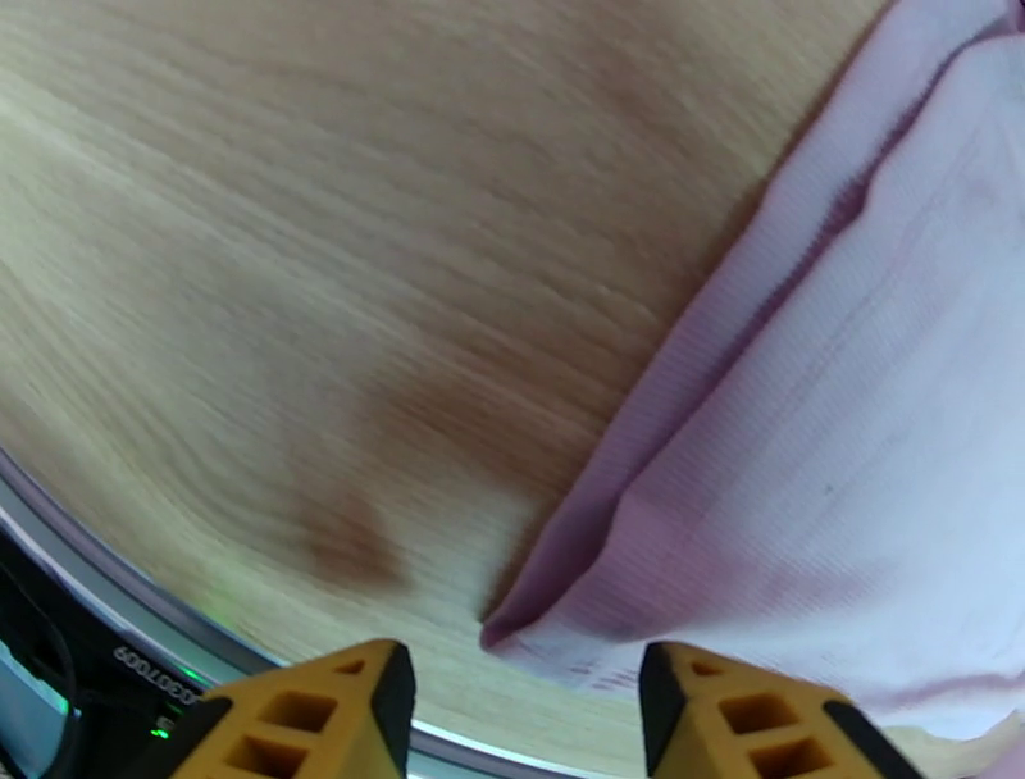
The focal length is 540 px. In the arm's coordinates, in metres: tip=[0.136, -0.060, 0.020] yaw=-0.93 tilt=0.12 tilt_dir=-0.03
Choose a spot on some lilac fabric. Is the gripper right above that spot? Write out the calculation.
Lilac fabric: at (798, 501)
Going straight down, the gripper lands at: (527, 606)
Error right in the picture: about 0.057 m
Error up in the picture: about 0.021 m
Picture right, in the arm's axes = (cos(yaw), sin(yaw)) = (cos(-0.93), sin(-0.93)) = (0.598, -0.802)
Picture up, in the arm's axes = (-sin(yaw), cos(yaw)) = (0.802, 0.598)
Move = error right * picture right + error up * picture up = 0.057 * (0.598, -0.802) + 0.021 * (0.802, 0.598) = (0.051, -0.033) m
Goal = tip + move = (0.136, -0.060) + (0.051, -0.033) = (0.187, -0.093) m
Distance to move = sqrt(0.051^2 + (-0.033)^2) = 0.061 m
Lined up (within 0.02 m)? 0.061 >= 0.02, so no
